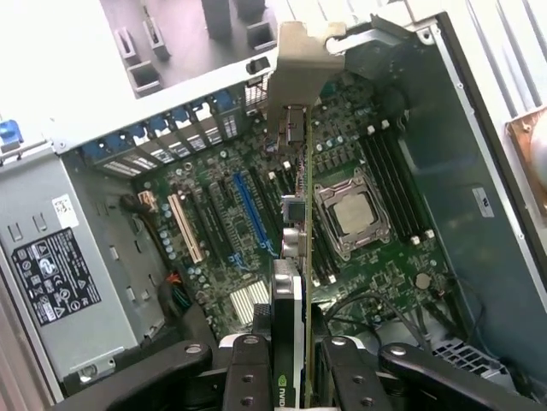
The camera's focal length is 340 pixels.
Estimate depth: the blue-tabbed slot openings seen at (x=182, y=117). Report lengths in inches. That's 12.0 inches.
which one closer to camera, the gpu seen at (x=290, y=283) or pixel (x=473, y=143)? Should be the gpu seen at (x=290, y=283).
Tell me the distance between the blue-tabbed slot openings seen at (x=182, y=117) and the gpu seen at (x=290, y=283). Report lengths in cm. Approximately 22.5 centimeters.
